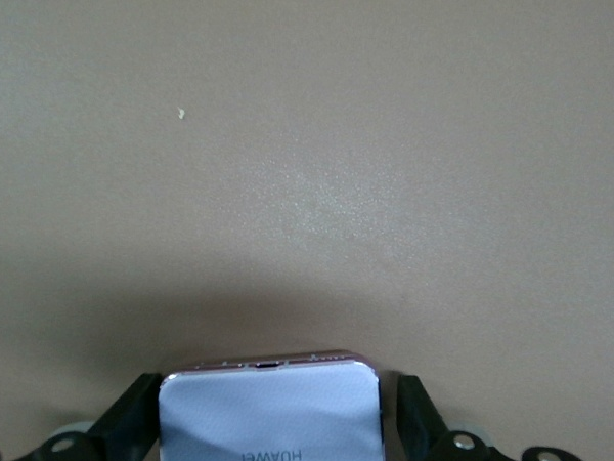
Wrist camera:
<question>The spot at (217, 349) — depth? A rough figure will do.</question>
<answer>145 mm</answer>
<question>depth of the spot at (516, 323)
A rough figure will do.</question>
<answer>154 mm</answer>
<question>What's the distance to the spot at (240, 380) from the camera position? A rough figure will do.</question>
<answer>127 mm</answer>
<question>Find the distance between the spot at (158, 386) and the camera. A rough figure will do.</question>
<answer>145 mm</answer>
